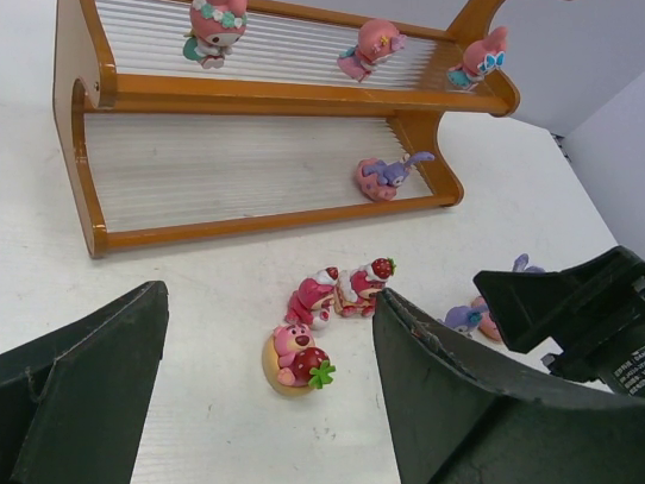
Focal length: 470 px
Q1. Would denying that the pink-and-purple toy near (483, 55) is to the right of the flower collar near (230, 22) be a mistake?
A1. yes

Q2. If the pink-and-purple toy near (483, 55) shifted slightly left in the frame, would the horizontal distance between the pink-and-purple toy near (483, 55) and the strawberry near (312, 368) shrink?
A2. yes

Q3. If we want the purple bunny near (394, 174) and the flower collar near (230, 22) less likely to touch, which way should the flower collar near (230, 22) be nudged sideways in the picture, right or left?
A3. left

